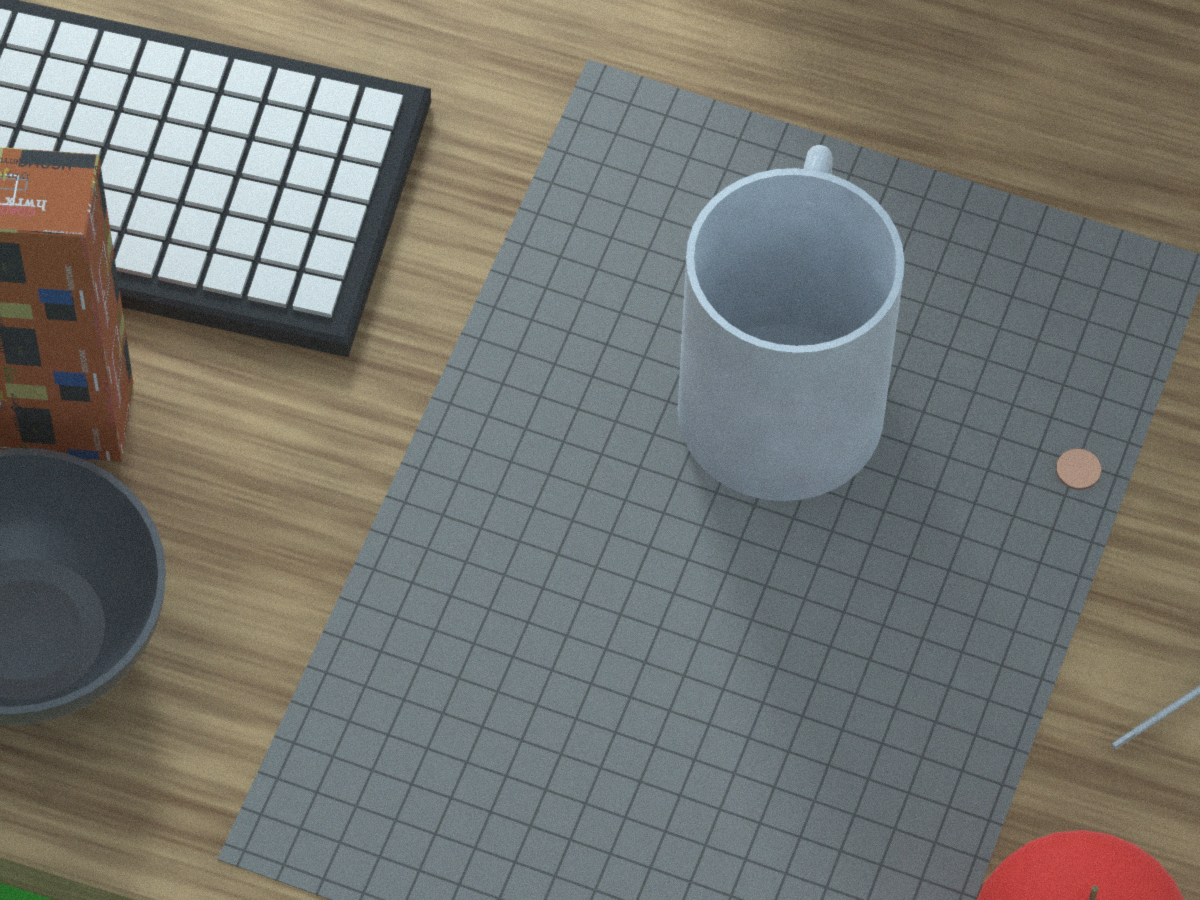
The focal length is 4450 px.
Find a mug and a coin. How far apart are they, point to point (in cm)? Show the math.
Mug: at (794, 292), depth: about 179.8 cm
Coin: at (1078, 469), depth: about 179.0 cm
Difference across the image: about 13.4 cm
Depth difference = 179.8 - 179.0 = 0.8 cm
Distance = sqrt(difference across the image^2 + depth difference^2) = sqrt(13.4^2 + 0.8^2) = 13.4 cm
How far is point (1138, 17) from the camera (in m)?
1.906
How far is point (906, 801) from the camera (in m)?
1.718
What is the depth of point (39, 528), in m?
1.759
